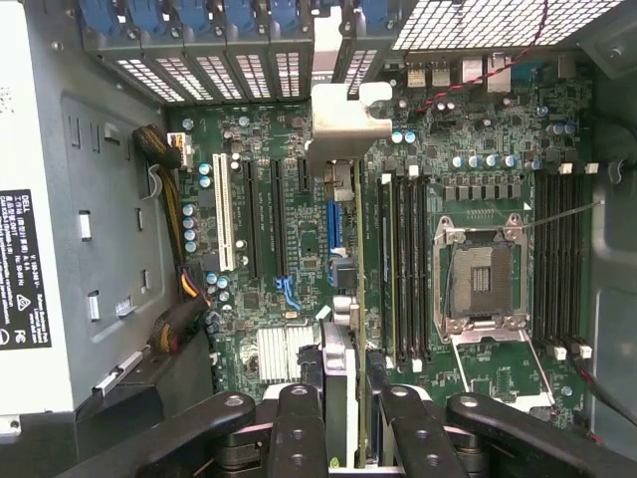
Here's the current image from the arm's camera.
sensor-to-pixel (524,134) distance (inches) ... 12
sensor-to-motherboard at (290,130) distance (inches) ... 12
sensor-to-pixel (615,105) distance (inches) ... 11
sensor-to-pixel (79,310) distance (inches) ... 7
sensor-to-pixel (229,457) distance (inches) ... 4
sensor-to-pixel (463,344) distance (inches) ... 12
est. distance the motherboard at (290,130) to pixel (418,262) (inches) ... 6
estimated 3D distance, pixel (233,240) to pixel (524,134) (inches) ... 9
